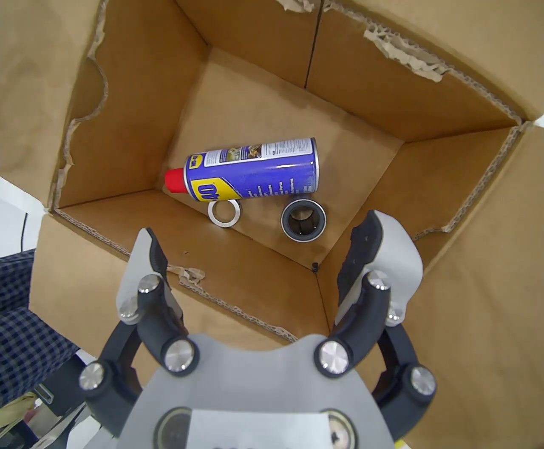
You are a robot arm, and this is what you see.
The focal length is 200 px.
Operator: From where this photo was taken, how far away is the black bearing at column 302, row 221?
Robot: 26.0 centimeters
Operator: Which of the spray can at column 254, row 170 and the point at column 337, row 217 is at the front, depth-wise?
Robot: the spray can at column 254, row 170
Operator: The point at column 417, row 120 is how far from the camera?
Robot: 18.3 centimeters
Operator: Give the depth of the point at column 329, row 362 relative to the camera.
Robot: 5.4 centimeters
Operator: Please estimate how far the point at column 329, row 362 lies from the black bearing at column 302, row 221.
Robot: 21.2 centimeters
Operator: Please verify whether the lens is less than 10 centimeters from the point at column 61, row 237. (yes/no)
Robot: no
